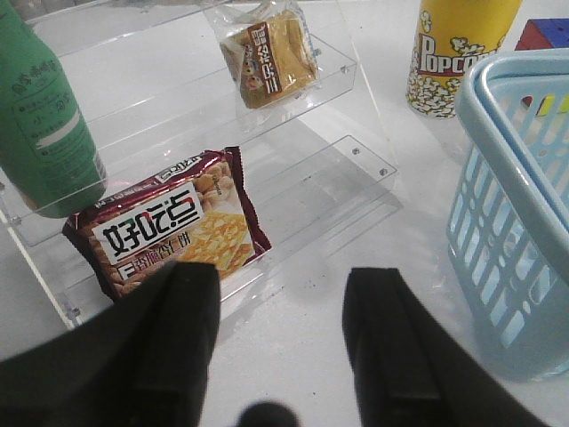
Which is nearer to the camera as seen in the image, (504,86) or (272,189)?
(504,86)

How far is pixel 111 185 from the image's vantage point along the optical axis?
34.1cm

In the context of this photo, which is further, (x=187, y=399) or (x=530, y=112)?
(x=530, y=112)

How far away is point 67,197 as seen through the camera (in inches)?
12.81

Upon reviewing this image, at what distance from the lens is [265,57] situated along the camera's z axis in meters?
0.39

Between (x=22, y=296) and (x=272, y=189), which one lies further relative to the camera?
(x=272, y=189)

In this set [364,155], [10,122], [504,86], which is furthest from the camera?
[364,155]

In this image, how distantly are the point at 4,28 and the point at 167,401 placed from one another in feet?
0.87

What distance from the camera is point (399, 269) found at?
1.424 feet

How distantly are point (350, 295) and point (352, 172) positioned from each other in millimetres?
428

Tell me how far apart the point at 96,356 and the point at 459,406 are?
58mm

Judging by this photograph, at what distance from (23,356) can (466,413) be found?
0.07 metres

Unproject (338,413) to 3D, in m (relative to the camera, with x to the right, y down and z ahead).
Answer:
(0.042, 0.173, 0.347)

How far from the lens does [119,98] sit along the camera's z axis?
0.63m

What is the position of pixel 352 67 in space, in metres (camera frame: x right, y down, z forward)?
(0.070, -0.132, 0.455)

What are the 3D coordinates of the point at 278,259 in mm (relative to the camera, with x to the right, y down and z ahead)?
(-7, 66, 443)

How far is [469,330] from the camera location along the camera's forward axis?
0.39m

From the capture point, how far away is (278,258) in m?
0.44

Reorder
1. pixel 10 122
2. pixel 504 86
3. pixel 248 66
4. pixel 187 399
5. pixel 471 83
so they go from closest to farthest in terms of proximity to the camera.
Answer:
pixel 187 399
pixel 10 122
pixel 471 83
pixel 504 86
pixel 248 66

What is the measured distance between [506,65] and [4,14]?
1.138ft

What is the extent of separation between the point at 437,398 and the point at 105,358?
0.178 feet

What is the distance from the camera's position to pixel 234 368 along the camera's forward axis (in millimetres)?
370

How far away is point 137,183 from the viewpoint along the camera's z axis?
346mm
